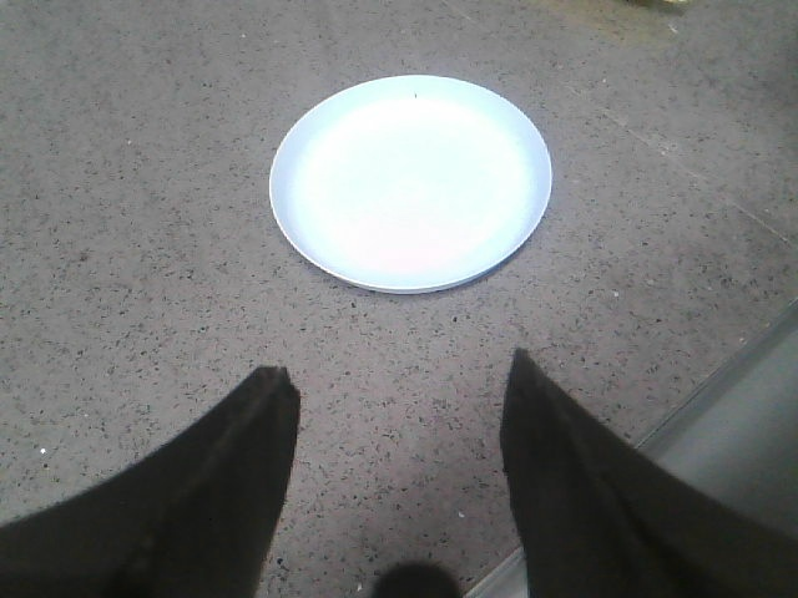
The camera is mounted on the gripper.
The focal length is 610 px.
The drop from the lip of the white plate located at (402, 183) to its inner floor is 0.015 meters.
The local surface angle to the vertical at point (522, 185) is 71 deg.
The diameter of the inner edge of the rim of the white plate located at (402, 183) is 0.173 meters.
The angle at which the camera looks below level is 59 deg.
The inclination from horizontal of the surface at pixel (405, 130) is 2 deg.
